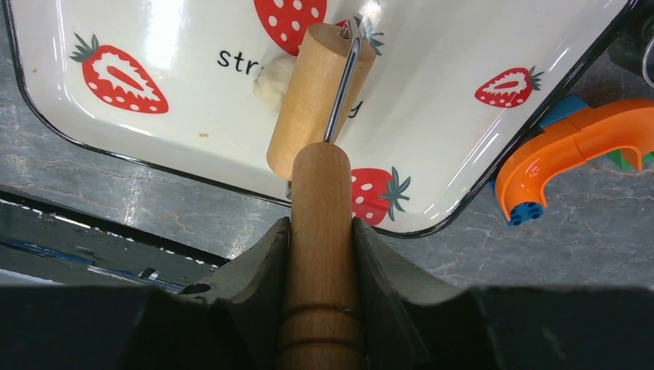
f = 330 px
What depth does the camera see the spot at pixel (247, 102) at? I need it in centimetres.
25.2 cm
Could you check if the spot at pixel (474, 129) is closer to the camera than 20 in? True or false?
true
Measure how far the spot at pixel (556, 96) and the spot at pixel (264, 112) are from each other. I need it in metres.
0.218 m
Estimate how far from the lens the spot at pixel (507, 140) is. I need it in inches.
10.6 in
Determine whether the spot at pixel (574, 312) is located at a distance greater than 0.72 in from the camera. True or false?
true
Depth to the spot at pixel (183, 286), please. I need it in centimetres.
40.1 cm
